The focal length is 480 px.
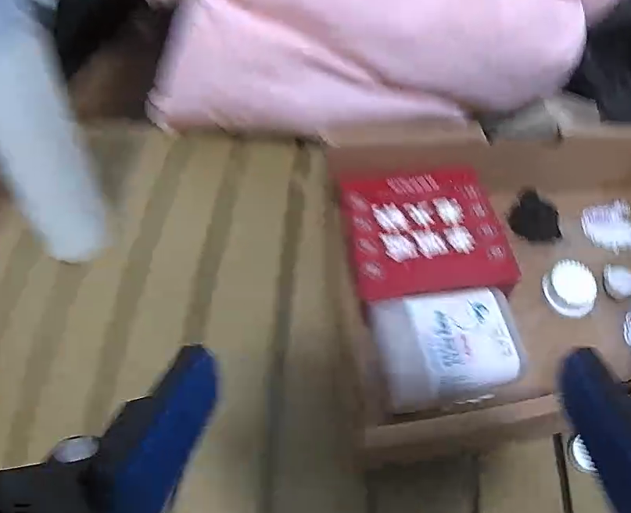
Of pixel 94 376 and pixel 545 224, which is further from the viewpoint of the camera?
pixel 545 224

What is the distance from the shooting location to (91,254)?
361 millimetres

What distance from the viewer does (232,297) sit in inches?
13.30

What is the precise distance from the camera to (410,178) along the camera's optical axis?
349mm

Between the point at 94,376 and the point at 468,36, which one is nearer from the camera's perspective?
the point at 94,376

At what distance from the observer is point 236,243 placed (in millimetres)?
367

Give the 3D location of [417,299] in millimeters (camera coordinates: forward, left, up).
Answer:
(281, -60, -26)

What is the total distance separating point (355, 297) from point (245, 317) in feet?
0.25

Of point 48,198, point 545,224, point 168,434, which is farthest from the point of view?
point 545,224

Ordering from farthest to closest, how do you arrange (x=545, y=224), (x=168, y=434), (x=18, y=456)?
(x=545, y=224) → (x=18, y=456) → (x=168, y=434)

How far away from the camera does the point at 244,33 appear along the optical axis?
351mm

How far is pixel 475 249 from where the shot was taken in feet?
1.01

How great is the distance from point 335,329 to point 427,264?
2.92 inches

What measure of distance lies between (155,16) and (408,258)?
55.3 cm

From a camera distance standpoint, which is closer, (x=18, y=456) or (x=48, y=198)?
(x=18, y=456)

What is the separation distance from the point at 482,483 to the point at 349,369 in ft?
0.36

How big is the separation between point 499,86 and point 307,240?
213 mm

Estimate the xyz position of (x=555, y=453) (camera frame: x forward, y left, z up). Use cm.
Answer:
(25.6, -14.4, -12.6)

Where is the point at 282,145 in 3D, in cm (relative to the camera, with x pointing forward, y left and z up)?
(43.5, 3.1, 10.2)

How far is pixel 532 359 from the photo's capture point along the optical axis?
0.29 metres

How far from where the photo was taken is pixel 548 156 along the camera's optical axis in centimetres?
35.2

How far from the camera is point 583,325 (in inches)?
11.99

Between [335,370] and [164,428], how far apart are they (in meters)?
0.22
